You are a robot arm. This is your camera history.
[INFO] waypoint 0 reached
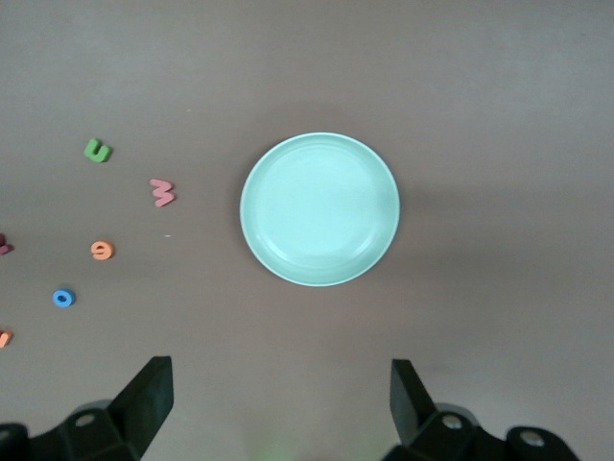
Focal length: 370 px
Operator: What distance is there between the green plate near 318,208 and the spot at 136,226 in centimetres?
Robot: roughly 24.0 cm
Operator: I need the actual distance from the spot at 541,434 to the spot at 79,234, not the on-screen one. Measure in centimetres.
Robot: roughly 53.6 cm
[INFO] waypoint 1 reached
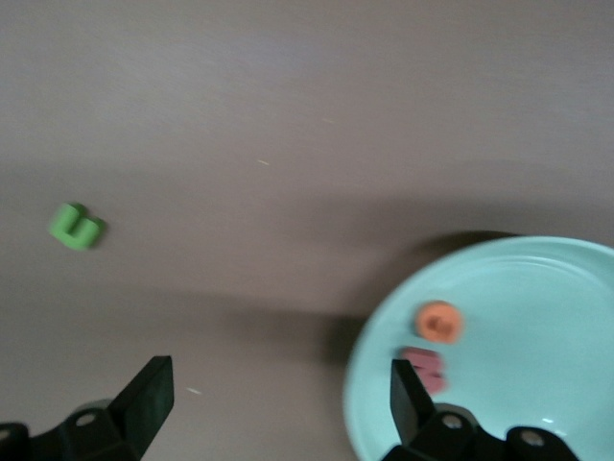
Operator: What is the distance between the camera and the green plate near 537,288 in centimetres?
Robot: roughly 21.8 cm
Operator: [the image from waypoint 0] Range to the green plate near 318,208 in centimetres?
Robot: roughly 48.4 cm
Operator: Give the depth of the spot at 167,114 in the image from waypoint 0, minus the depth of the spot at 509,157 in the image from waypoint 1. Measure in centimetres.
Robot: 23.7 cm
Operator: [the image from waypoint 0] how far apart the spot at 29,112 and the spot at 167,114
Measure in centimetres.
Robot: roughly 16.3 cm
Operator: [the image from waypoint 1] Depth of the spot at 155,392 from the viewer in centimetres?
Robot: roughly 13.3 cm
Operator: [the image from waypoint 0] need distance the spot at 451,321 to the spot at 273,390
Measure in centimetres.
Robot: roughly 29.0 cm
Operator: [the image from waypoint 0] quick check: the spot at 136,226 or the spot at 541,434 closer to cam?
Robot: the spot at 541,434
